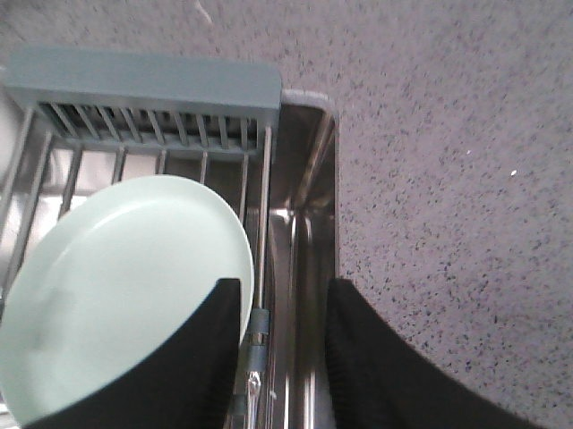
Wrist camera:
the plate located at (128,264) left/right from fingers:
Left: 11.3 cm.
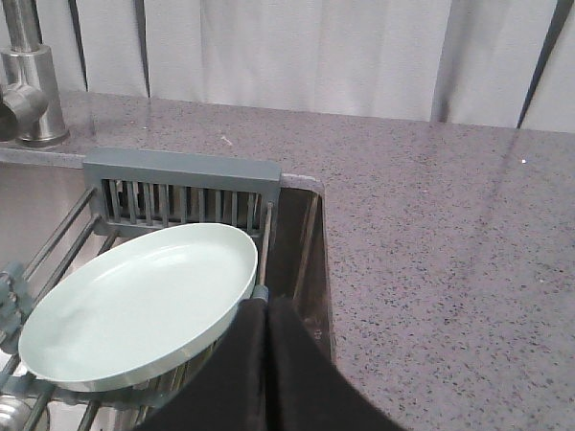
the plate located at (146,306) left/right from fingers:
Left: 9.6 cm.
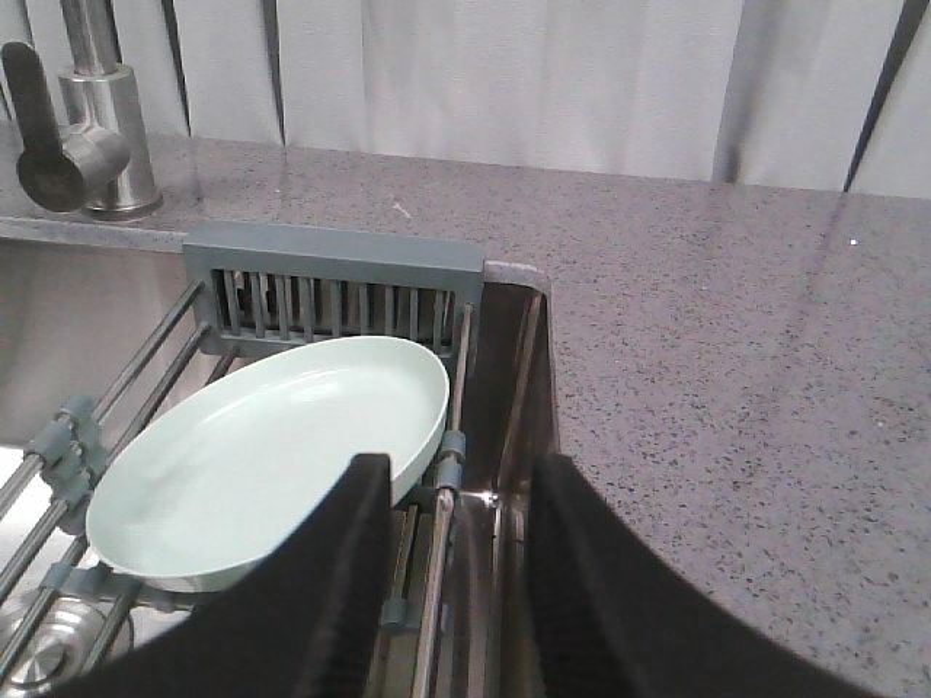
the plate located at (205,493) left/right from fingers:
Left: 13.0 cm.
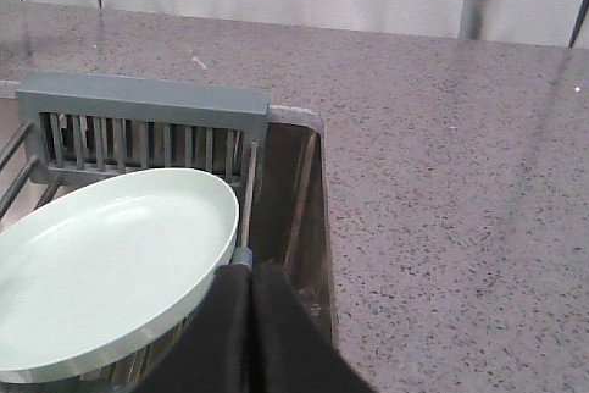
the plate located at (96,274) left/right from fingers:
Left: 9.6 cm.
